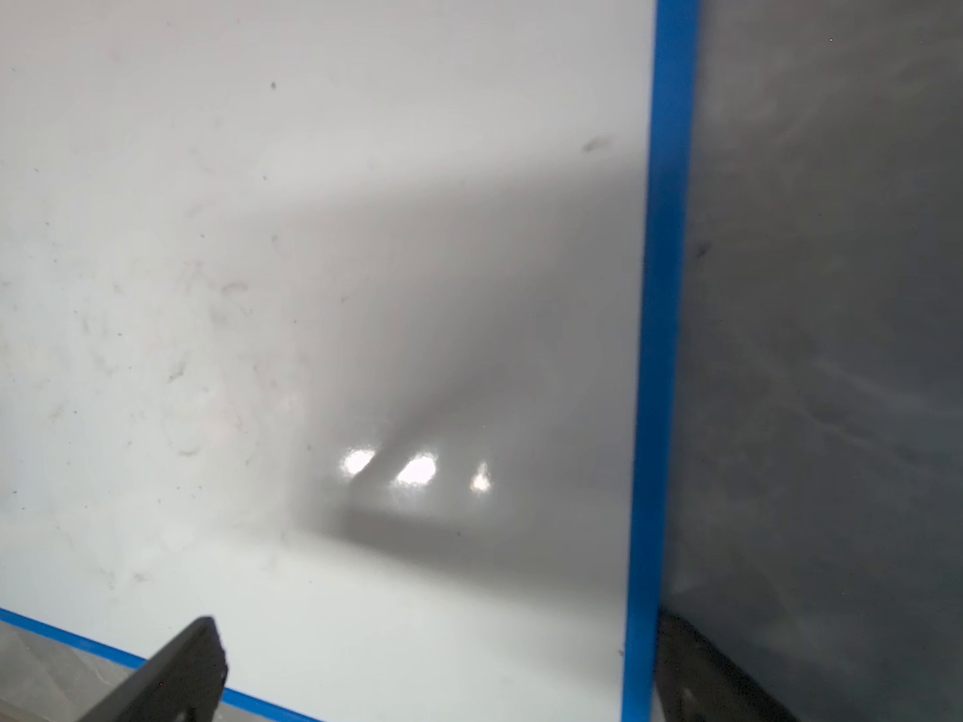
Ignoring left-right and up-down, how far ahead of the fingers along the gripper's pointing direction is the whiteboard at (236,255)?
Roughly 1.9 inches.
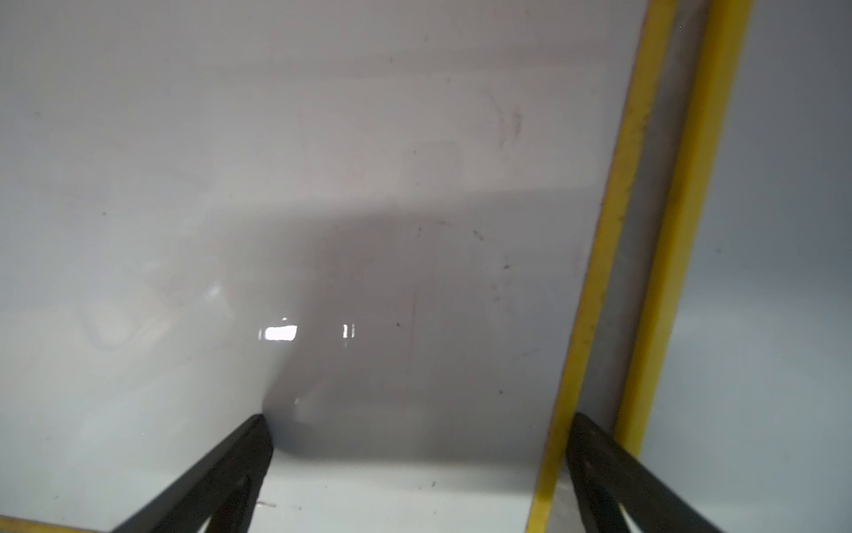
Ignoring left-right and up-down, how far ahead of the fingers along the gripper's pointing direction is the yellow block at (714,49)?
Roughly 0.9 inches.
